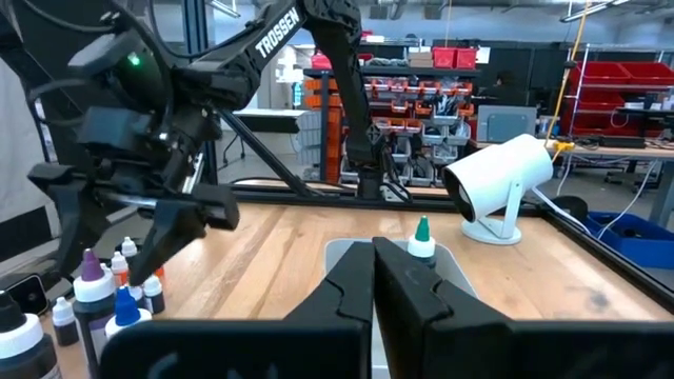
If one arm comes in from the left edge of the photo and another from the right, which arm is nearer to the white cap at <61, 311>, left or right? left
Put a dot at the midpoint of the white cap at <61, 311> and the white cylinder at <480, 175>: is the white cylinder at <480, 175> to the dot's right or left? right
Moving straight at a fixed speed, which of the white cap at <61, 311> or the white cylinder at <480, 175> would take the camera fewer seconds to touch? the white cap
